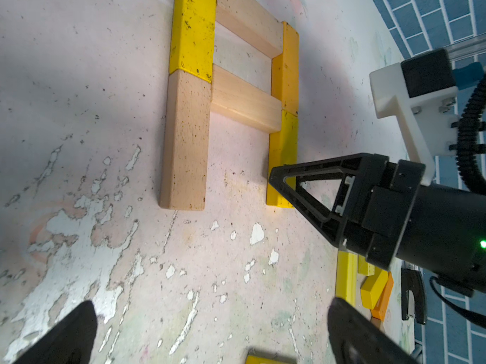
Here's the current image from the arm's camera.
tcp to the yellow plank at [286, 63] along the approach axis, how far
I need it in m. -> 0.202 m
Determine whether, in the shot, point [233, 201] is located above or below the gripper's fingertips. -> above
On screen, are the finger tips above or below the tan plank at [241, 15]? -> below
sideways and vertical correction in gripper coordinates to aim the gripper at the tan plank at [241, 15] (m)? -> 0.026 m to the right; 0.106 m up
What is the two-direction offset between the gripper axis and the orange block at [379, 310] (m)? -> 0.279 m to the right; 0.284 m down
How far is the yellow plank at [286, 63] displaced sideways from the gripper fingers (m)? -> 0.077 m to the right
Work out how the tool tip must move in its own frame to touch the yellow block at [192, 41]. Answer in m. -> 0.014 m to the left; 0.087 m up; 0.127 m forward
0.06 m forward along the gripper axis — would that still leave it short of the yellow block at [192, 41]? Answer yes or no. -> yes
